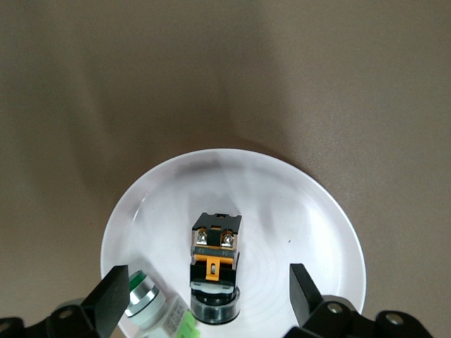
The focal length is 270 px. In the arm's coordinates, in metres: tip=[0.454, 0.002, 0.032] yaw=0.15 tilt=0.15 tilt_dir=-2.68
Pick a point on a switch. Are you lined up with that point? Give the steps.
Switch: at (215, 257)
Where the gripper would land: (210, 265)
Error right in the image ~ 0.003 m
Error up in the image ~ 0.005 m
Image right, in the arm's axes = (cos(yaw), sin(yaw)) = (cos(0.15), sin(0.15)) = (0.989, 0.149)
Image up, in the arm's axes = (-sin(yaw), cos(yaw)) = (-0.149, 0.989)
Move = error right * image right + error up * image up = 0.003 * (0.989, 0.149) + 0.005 * (-0.149, 0.989) = (0.002, 0.005) m
Goal = tip + move = (0.454, 0.002) + (0.002, 0.005) = (0.456, 0.007) m
Distance to move = sqrt(0.002**2 + 0.005**2) = 0.005 m
Lined up (within 0.02 m)? 0.005 < 0.02, so yes
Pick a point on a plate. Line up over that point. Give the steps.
Plate: at (309, 211)
Where the gripper would land: (210, 265)
Error right in the image ~ 0.063 m
Error up in the image ~ 0.027 m
Image right, in the arm's axes = (cos(yaw), sin(yaw)) = (cos(0.15), sin(0.15)) = (0.989, 0.149)
Image up, in the arm's axes = (-sin(yaw), cos(yaw)) = (-0.149, 0.989)
Move = error right * image right + error up * image up = 0.063 * (0.989, 0.149) + 0.027 * (-0.149, 0.989) = (0.058, 0.036) m
Goal = tip + move = (0.454, 0.002) + (0.058, 0.036) = (0.512, 0.038) m
Distance to move = sqrt(0.058**2 + 0.036**2) = 0.068 m
Already lined up (within 0.02 m)? 0.068 >= 0.02, so no
